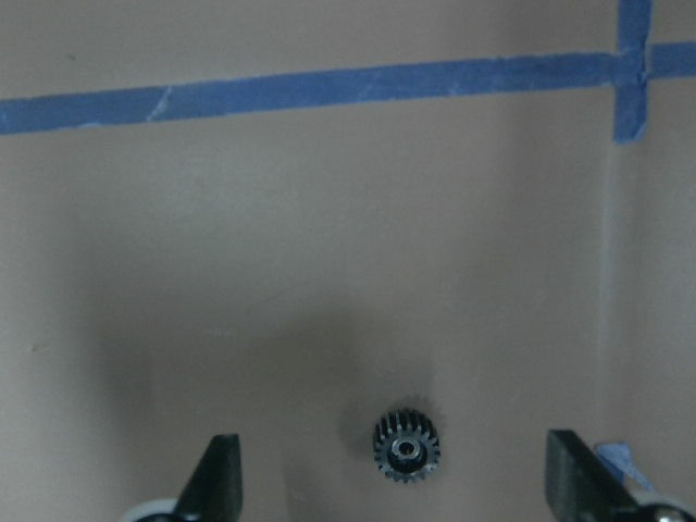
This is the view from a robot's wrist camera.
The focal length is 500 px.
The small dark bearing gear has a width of two centimetres.
